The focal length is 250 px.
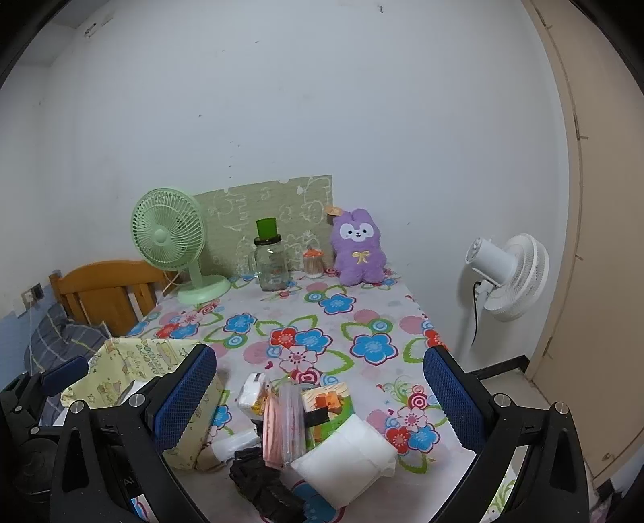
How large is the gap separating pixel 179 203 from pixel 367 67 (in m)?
0.661

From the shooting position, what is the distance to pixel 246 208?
71.5 cm

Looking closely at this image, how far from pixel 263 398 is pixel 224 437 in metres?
0.095

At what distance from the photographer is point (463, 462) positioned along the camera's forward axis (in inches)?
7.15

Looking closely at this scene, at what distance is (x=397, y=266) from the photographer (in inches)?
30.95

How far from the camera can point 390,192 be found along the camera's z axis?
2.295 ft

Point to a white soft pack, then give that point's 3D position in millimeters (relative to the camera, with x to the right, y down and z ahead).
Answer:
(345,459), at (25, 176, 190)

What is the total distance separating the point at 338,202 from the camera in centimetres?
71.2

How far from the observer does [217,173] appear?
66.8 cm

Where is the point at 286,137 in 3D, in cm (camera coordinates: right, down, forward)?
(-9.6, -40.0, 63.6)

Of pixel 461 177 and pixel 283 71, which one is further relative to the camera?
pixel 461 177

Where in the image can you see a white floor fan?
(506, 278)

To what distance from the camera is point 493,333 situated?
36.52 inches

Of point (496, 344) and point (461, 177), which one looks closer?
point (461, 177)

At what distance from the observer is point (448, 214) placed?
721mm

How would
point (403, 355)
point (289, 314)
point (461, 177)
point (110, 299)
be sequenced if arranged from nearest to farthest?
point (403, 355), point (289, 314), point (461, 177), point (110, 299)

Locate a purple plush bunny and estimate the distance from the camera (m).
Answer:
(358, 248), 0.633 m

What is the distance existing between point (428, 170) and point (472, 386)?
757mm

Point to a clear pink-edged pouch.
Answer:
[291, 424]

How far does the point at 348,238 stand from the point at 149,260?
536 mm

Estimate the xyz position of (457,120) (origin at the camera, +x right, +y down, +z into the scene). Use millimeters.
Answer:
(447, -506, 599)

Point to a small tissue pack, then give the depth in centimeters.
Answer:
(251, 394), 24.0 centimeters

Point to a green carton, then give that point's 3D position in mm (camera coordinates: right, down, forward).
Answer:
[329,403], at (10, 140, 246)
